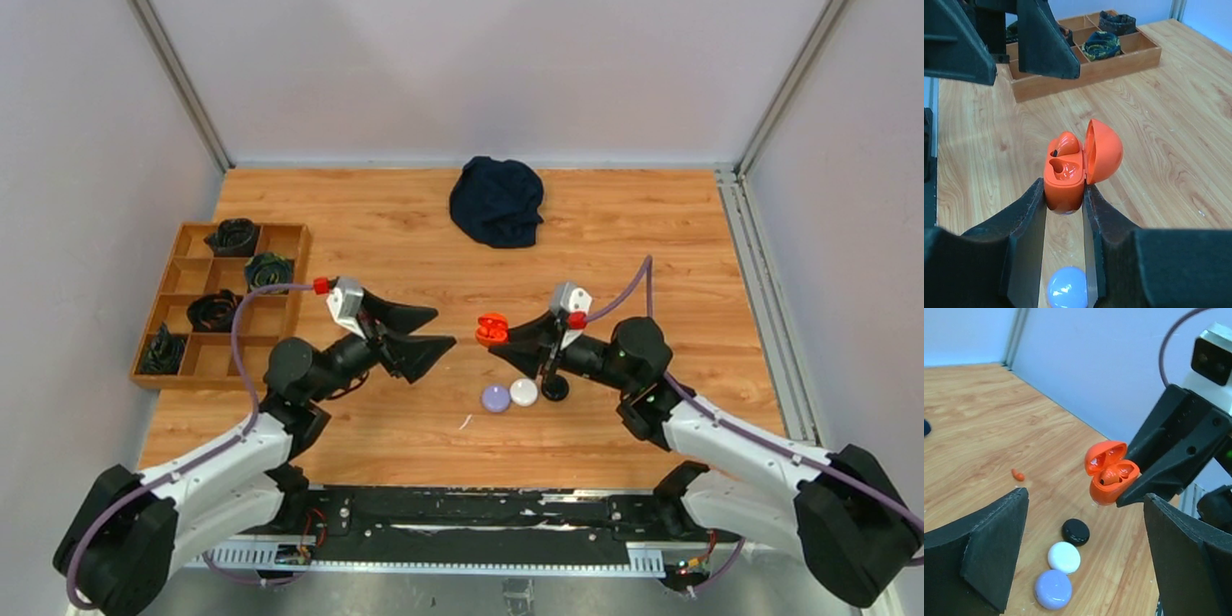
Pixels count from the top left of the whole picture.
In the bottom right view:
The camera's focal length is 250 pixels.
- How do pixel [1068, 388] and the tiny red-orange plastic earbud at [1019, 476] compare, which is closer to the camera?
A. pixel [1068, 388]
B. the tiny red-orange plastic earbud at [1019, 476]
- B.
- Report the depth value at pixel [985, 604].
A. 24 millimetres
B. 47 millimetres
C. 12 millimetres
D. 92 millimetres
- D.
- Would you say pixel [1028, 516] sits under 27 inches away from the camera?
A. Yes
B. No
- A.
